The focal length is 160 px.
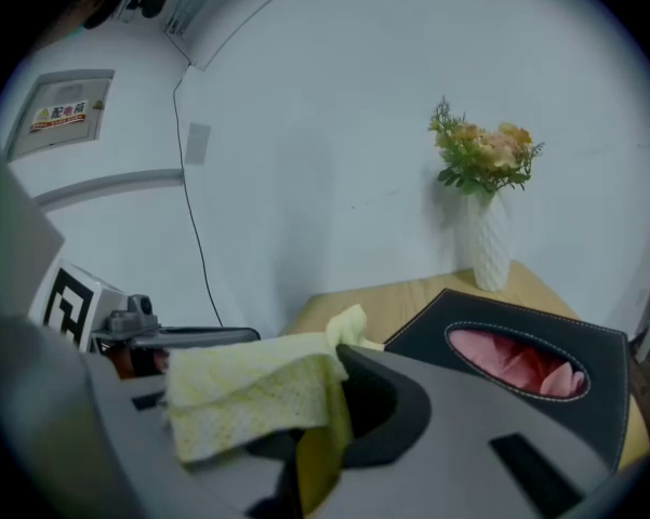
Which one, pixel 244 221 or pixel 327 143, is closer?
pixel 327 143

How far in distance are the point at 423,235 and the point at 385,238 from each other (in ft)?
0.311

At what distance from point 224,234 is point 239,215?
15.3cm

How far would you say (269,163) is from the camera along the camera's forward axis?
1.598 feet

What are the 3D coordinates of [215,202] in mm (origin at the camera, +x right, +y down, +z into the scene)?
(-508, -265, 665)

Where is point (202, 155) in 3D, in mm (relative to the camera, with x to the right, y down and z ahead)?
(-594, -507, 616)

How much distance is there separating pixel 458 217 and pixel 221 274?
905mm

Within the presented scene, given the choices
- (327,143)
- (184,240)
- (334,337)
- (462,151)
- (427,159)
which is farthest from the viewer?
(184,240)

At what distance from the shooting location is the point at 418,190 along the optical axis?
0.334 m

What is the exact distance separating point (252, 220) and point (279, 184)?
0.603 ft

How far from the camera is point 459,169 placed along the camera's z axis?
0.679ft

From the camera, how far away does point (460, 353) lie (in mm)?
95

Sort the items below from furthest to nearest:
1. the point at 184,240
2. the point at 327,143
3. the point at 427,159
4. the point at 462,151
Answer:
the point at 184,240, the point at 327,143, the point at 427,159, the point at 462,151

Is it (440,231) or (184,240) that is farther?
(184,240)

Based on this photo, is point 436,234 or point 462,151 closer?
point 462,151

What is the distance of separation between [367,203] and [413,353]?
14.21 inches

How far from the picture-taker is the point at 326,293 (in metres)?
0.537

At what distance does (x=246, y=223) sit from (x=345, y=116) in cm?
50.2

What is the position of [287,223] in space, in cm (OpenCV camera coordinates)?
(-12.4, -11.9, 52.3)

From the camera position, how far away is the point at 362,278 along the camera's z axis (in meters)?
0.465

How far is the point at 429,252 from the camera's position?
36.2cm

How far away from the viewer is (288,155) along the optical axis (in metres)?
0.450

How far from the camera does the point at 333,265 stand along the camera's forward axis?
0.495 m
